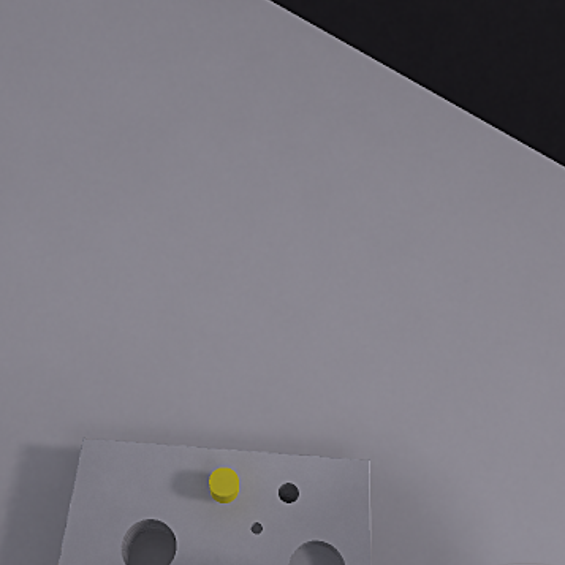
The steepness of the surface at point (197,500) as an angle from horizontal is 0°.
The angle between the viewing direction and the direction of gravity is 34°.
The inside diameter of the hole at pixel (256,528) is 0.4 cm.
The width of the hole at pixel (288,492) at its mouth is 0.8 cm.
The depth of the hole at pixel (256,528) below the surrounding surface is 0.3 cm.
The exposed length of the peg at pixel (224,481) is 0.9 cm.
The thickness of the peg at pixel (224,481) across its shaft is 1.1 cm.
